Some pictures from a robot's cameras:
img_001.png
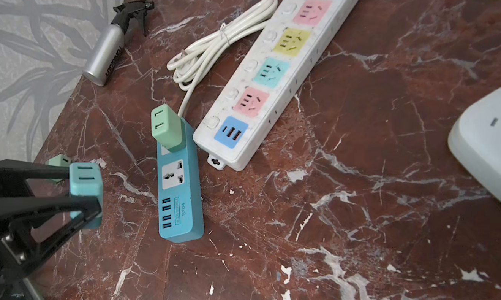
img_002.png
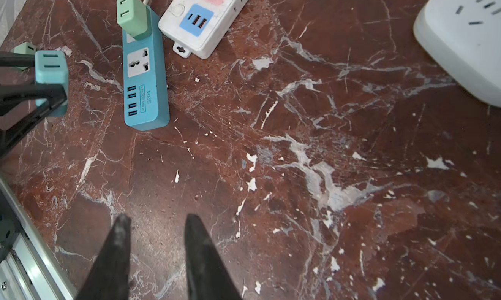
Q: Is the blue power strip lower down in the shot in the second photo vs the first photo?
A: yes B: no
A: B
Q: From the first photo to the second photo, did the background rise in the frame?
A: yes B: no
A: A
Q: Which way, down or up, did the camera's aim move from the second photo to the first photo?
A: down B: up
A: B
